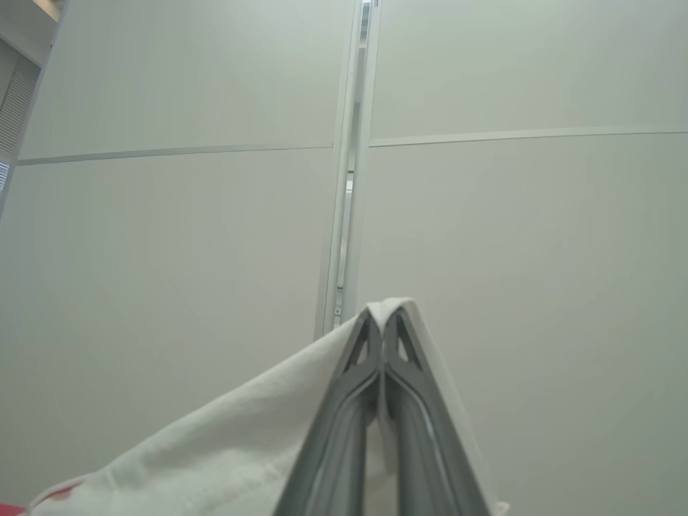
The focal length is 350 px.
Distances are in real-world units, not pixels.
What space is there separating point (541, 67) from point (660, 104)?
0.257 m

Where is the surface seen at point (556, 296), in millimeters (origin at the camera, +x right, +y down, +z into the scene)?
(399, 71, 623)

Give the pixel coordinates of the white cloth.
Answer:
[243, 445]

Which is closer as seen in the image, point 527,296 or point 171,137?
point 527,296

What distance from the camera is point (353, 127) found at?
0.895 metres

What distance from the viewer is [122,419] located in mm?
822

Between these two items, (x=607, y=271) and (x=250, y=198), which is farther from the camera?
(x=250, y=198)

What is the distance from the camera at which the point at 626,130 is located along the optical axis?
678 millimetres

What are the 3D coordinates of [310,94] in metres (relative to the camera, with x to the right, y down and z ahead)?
(-0.084, -0.422, 0.962)

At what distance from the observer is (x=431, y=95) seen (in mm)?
849

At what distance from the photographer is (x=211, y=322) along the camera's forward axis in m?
0.836

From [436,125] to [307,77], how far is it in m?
0.392

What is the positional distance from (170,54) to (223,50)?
193 millimetres

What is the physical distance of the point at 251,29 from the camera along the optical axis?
1.110m

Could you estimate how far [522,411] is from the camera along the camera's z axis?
583 mm

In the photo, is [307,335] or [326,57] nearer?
[307,335]

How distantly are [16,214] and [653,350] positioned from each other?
1678mm

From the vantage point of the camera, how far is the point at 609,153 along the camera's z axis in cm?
67.3
